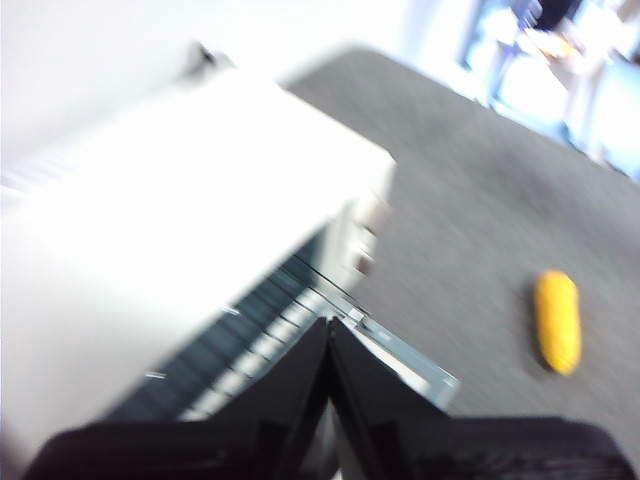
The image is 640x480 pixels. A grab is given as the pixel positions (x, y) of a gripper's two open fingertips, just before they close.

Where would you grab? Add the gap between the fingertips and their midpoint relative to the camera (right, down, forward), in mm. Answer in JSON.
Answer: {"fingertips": [[521, 302], [581, 349]], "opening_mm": 84, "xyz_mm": [276, 105, 565]}

